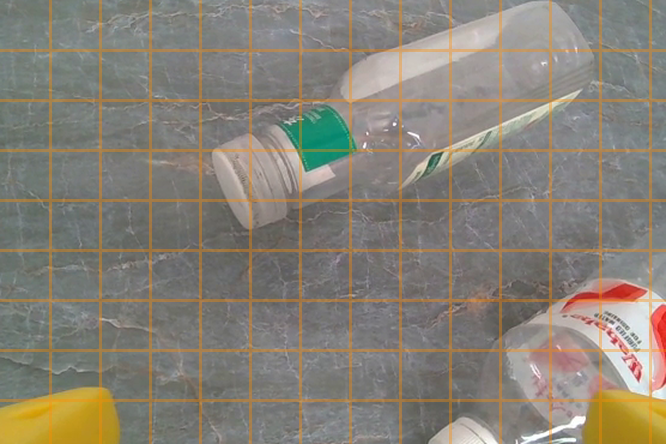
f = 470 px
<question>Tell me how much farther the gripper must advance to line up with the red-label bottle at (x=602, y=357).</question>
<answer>0.084 metres</answer>
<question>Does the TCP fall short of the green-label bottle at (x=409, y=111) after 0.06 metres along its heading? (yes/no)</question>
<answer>Yes</answer>
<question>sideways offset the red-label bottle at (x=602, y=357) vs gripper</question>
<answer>0.104 metres right</answer>
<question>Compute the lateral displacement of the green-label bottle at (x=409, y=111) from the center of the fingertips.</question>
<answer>0.027 metres right</answer>
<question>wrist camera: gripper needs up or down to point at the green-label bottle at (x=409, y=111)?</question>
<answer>Up</answer>
